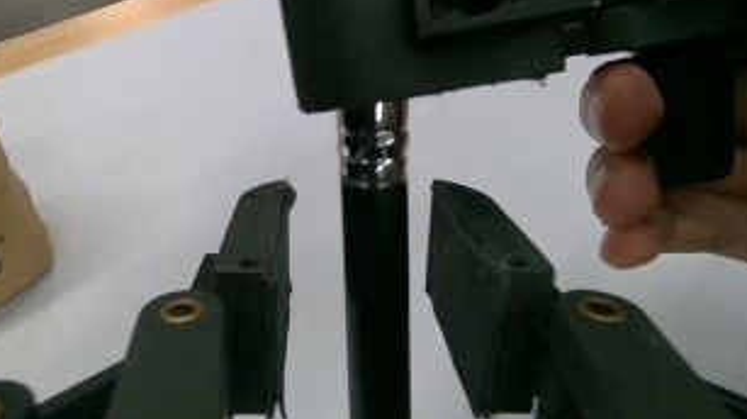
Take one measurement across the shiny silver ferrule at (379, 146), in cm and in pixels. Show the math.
Actual size ≈ 1.1 cm
Endpoints: (341, 146), (405, 146)
Size in the image = 405 - 341 = 64 px
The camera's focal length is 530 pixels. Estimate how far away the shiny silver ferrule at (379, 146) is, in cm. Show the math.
Distance from the camera = focal length * actual size / size in the image = 530 * 1.1 / 64 = 9.1 cm
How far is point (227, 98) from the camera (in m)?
0.37
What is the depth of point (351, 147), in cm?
9.2
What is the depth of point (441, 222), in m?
0.10
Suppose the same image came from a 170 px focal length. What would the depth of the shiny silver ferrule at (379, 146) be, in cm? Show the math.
Distance from the camera = focal length * actual size / size in the image = 170 * 1.1 / 64 = 2.9 cm
